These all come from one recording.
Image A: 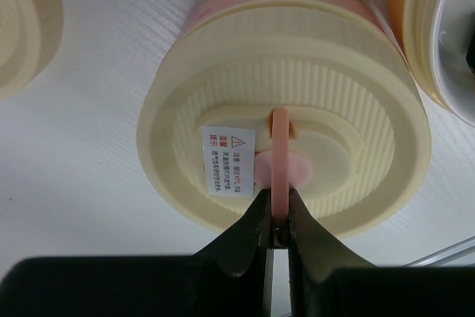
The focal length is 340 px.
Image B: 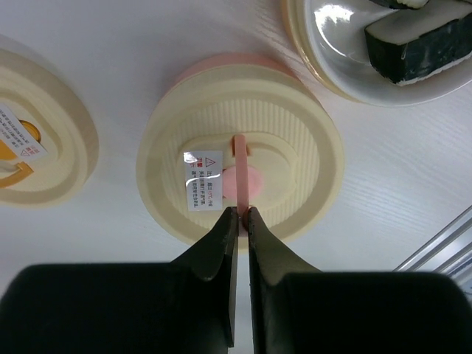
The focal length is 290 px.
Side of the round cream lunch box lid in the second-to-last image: right.
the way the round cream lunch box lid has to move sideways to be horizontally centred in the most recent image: right.
